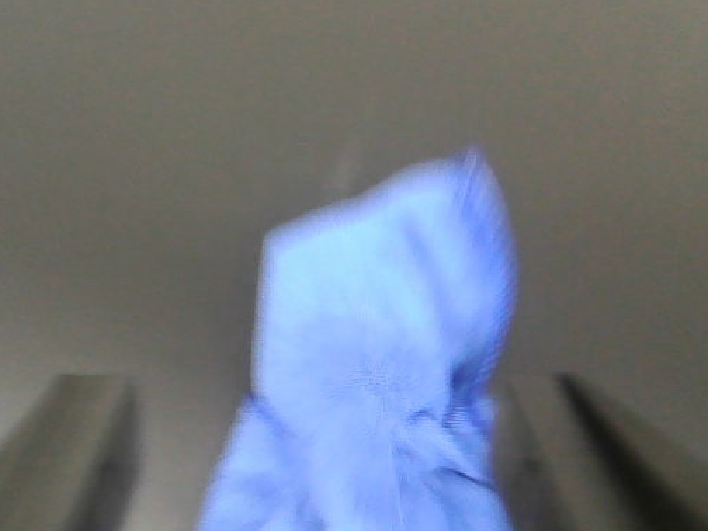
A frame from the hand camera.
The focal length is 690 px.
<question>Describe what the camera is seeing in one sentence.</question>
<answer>A crumpled blue cloth lies on a plain dark grey-brown surface, with blurry gripper fingers at the lower left and right edges.</answer>
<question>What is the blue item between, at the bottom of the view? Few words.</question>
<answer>The two gripper fingers</answer>
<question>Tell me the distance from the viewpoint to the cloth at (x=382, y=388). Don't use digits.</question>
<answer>Eleven inches</answer>
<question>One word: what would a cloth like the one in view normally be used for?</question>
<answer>Wiping</answer>
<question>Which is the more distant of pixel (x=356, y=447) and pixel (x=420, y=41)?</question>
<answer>Pixel (x=420, y=41)</answer>
